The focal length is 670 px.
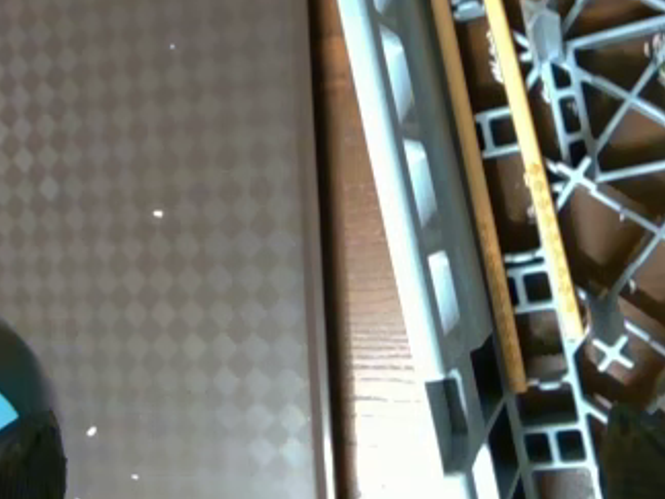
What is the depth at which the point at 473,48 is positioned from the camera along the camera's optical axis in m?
0.283

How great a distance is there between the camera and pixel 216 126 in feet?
1.101

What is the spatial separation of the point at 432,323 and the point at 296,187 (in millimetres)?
134

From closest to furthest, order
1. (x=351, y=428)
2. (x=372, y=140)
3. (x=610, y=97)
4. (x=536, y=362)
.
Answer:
(x=372, y=140) → (x=610, y=97) → (x=536, y=362) → (x=351, y=428)

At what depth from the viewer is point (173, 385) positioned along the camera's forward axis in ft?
1.177

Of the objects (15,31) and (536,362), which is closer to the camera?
(536,362)

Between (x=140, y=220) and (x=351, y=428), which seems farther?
(x=140, y=220)

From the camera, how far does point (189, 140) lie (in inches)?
13.47

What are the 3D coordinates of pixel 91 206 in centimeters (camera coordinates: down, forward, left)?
(-2.4, 36.7, 13.3)

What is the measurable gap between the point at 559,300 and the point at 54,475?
0.704 feet

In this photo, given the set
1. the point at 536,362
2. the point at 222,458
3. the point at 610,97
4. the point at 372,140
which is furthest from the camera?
the point at 222,458

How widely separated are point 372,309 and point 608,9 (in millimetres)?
166

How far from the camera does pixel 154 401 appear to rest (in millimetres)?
363

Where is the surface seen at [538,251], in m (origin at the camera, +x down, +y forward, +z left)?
(0.001, 0.272, -0.084)

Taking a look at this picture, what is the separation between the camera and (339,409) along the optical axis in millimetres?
330

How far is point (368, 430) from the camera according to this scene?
326 mm

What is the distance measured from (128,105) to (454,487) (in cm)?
25.4

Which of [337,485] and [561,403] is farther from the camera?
[337,485]

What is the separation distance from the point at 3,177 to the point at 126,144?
0.089 metres

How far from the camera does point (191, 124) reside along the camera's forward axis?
0.341 metres

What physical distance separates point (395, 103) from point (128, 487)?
275 mm

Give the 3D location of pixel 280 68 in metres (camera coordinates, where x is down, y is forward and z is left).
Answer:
(-0.088, 0.321, 0.025)

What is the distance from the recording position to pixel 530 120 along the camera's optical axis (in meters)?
0.266
